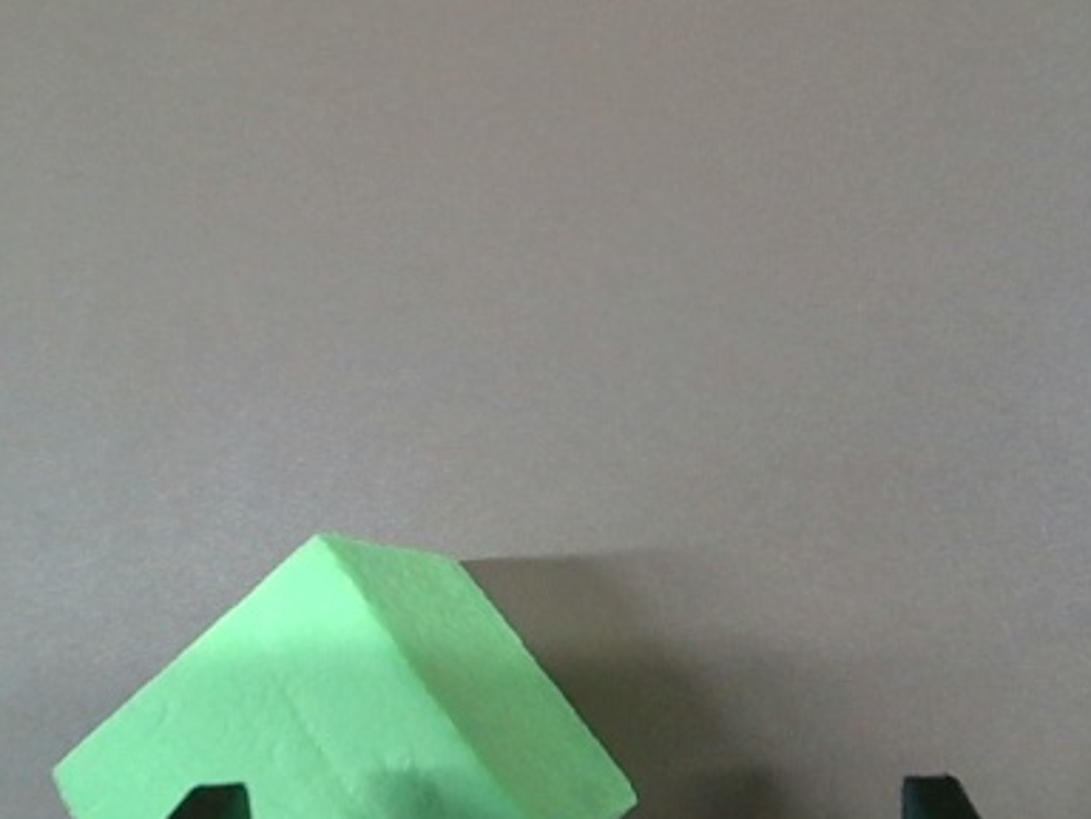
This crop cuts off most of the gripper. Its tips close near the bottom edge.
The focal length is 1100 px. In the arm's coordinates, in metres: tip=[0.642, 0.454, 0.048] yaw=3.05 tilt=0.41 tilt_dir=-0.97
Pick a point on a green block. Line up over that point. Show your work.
Green block: pixel (424, 774)
Spot straight below the gripper: (666, 753)
Offset right in the image ~ -0.020 m
Offset up in the image ~ 0.003 m
Image right, in the arm's axes = (cos(yaw), sin(yaw)) = (cos(3.05), sin(3.05)) = (-0.996, 0.091)
Image up, in the arm's axes = (-sin(yaw), cos(yaw)) = (-0.091, -0.996)
Move = offset right * image right + offset up * image up = -0.020 * (-0.996, 0.091) + 0.003 * (-0.091, -0.996) = (0.020, -0.005) m
Target = tip + move = (0.642, 0.454) + (0.020, -0.005) = (0.662, 0.449) m
Distance to move = sqrt(0.020**2 + (-0.005)**2) = 0.021 m
Lined up before the move (within 0.02 m)? 0.021 >= 0.02, so no
